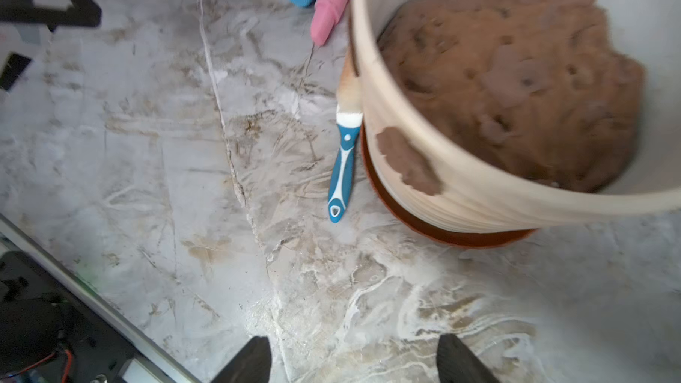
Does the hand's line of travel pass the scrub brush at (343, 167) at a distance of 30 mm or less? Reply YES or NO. YES.
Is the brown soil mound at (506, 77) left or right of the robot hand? For the brown soil mound at (506, 77), it's right.
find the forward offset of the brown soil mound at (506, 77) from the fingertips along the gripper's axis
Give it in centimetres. It's 12.5 cm.
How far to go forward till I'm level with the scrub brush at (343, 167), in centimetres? 20.1 cm more.
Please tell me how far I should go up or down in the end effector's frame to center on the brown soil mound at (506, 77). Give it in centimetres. You'd move 8.3 cm up.
